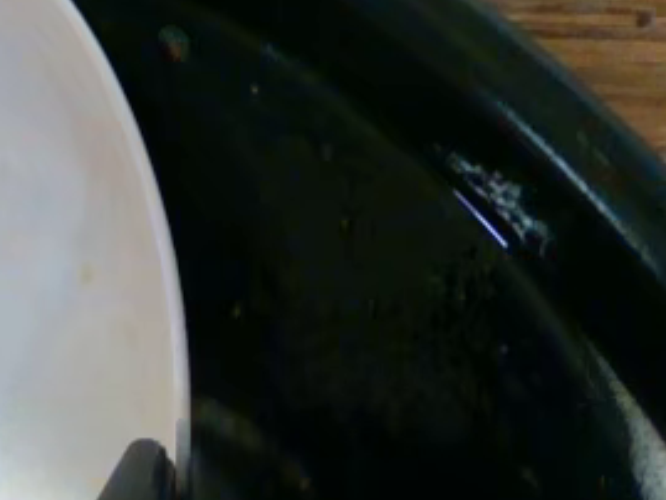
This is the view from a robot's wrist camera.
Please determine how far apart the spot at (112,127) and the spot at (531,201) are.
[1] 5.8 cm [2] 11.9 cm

1

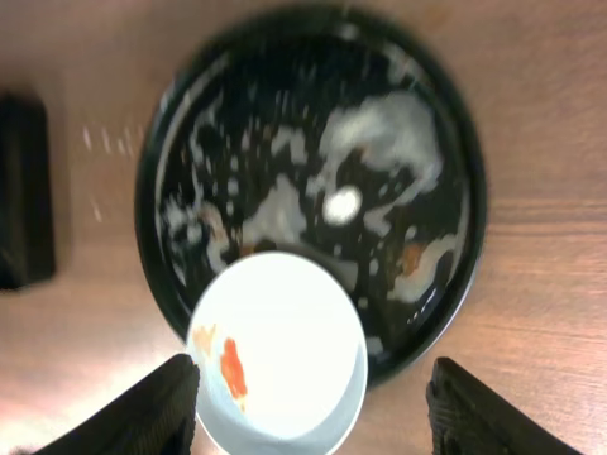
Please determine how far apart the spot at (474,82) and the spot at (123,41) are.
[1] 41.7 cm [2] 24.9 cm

1

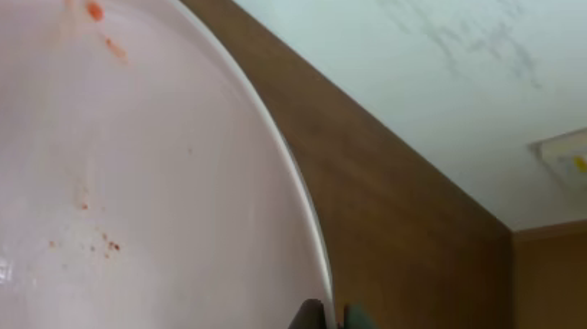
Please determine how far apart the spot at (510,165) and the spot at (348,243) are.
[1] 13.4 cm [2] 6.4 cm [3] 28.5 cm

3

